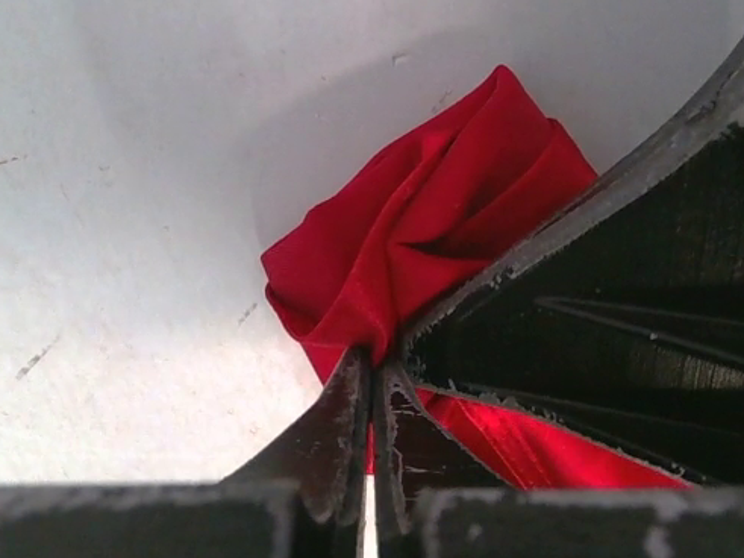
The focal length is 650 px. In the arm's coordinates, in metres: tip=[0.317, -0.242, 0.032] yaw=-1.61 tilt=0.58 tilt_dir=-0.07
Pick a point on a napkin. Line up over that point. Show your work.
Napkin: at (434, 217)
Going straight down, the gripper lands at: (374, 338)
Offset right in the image ≈ 0.013 m
Offset up in the image ≈ 0.036 m
Image right, in the arm's axes = (cos(yaw), sin(yaw)) = (cos(-1.61), sin(-1.61)) = (-0.039, -0.999)
Image up, in the arm's axes = (-sin(yaw), cos(yaw)) = (0.999, -0.039)
Move = offset right × image right + offset up × image up = 0.013 × (-0.039, -0.999) + 0.036 × (0.999, -0.039) = (0.035, -0.014) m
New position = tip + move = (0.317, -0.242) + (0.035, -0.014) = (0.352, -0.256) m
Distance to move = √(0.035² + (-0.014)²) = 0.038 m
Lined up to begin with (within 0.02 m)? 0.038 ≥ 0.02, so no
